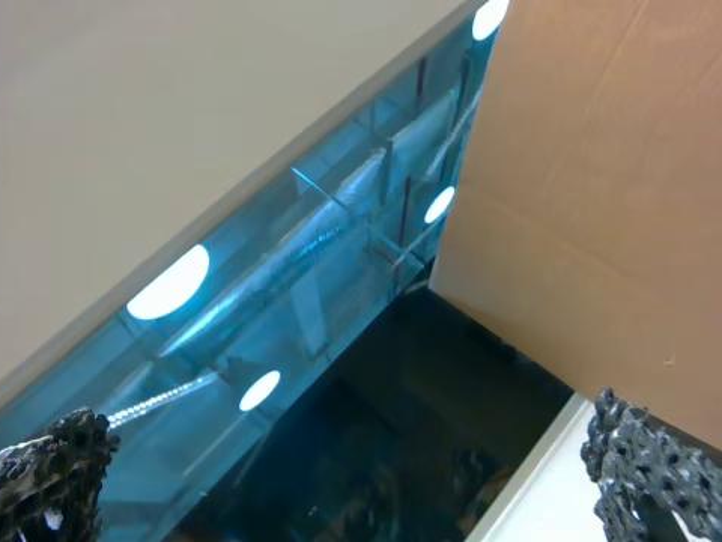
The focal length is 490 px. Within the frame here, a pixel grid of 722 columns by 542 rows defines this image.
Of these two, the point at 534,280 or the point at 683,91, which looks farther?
the point at 534,280

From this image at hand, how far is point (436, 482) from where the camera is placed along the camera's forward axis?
3017 mm

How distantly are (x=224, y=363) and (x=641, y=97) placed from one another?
295.4cm

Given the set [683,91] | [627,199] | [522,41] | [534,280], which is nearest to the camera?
[683,91]

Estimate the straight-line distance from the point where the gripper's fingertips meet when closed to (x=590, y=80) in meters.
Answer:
0.574

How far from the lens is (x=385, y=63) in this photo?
1017 millimetres

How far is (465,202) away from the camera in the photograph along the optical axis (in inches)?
32.99

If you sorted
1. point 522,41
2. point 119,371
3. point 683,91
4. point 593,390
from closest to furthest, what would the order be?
1. point 683,91
2. point 522,41
3. point 593,390
4. point 119,371

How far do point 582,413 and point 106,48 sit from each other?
48.39 inches

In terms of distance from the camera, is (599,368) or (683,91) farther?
(599,368)

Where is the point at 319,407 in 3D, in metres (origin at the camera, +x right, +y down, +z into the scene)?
(-0.288, 0.936, 3.347)

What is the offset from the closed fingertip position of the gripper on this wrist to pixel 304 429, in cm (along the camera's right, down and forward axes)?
(-38.4, 105.1, 322.8)

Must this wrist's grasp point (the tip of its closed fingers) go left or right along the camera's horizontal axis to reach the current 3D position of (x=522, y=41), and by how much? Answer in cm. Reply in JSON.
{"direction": "right", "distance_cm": 18.9}

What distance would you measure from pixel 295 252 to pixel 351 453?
1367 millimetres

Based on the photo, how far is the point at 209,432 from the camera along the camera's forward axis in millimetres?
3335

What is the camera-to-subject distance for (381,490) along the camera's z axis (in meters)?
3.078

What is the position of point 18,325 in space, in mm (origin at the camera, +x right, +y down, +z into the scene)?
(-738, 119, 1004)

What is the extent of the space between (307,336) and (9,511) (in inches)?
139.53

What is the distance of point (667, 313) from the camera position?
28.25 inches

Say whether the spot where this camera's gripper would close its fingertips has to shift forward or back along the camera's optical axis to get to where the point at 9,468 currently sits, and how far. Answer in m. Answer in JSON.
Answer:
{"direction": "back", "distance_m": 0.024}

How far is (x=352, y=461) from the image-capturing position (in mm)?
3180

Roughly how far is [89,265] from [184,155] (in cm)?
31.4

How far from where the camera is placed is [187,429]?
10.368 feet

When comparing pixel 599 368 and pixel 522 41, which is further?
pixel 599 368

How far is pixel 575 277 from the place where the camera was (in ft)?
2.590

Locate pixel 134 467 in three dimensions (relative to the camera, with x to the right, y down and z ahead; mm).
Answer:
(-1432, 1242, 2995)

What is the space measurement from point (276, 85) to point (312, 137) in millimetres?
132
